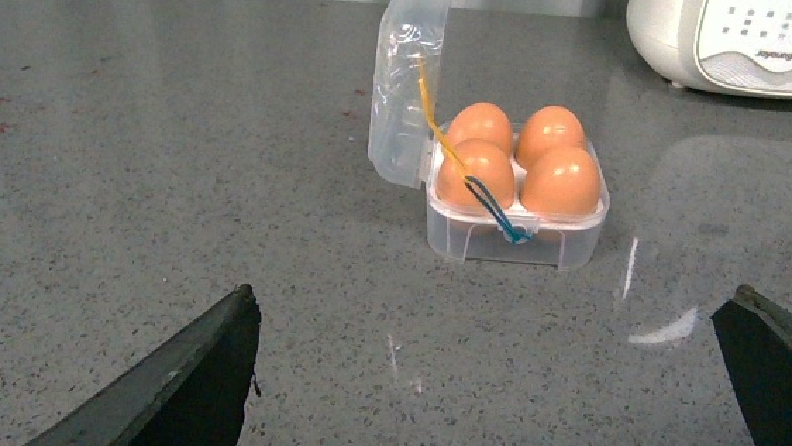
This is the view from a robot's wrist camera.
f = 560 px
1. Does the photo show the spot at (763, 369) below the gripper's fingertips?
Yep
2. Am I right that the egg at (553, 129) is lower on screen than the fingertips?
Nope
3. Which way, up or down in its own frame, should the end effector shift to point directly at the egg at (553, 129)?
Down
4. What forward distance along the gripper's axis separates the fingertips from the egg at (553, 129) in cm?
Around 22.6 cm
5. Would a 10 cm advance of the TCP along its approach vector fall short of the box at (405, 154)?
Yep
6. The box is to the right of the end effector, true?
Nope
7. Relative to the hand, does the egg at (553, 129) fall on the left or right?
Right
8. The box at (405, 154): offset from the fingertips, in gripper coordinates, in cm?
Left 2.5 cm; down 6.2 cm; forward 18.6 cm
